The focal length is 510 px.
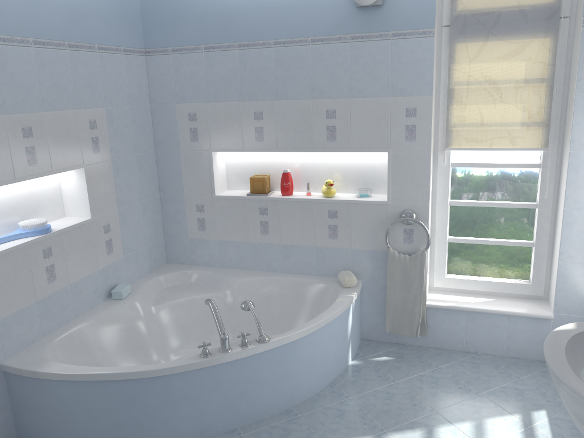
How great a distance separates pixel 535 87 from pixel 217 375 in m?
2.45

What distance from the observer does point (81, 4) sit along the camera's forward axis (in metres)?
2.98

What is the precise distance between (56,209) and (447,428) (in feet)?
8.47

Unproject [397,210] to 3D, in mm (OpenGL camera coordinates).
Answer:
(686, 57, -3279)

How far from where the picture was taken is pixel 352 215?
11.1 feet

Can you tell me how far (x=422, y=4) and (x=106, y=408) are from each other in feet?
9.11

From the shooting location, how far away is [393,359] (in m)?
3.31

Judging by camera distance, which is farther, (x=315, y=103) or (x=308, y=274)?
(x=308, y=274)

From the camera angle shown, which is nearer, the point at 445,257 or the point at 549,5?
the point at 549,5

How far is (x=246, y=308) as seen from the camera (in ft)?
9.24

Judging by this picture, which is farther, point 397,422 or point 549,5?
point 549,5

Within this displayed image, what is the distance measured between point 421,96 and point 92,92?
79.0 inches

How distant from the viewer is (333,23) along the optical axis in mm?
3119

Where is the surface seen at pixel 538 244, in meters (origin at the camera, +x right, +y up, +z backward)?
(1.57, -0.16, -3.23)

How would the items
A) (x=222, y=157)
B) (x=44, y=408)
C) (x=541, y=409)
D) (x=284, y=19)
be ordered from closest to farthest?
(x=44, y=408), (x=541, y=409), (x=284, y=19), (x=222, y=157)

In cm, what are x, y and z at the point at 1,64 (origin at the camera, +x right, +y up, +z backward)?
(-143, 76, -249)

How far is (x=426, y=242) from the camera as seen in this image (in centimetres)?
327

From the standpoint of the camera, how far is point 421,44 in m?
2.99

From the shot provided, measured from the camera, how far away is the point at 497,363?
3219 mm

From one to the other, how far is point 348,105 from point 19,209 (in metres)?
2.04

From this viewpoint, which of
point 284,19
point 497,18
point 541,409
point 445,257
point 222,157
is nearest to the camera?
point 541,409

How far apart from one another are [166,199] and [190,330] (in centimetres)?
101

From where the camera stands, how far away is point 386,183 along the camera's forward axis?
3.45 meters
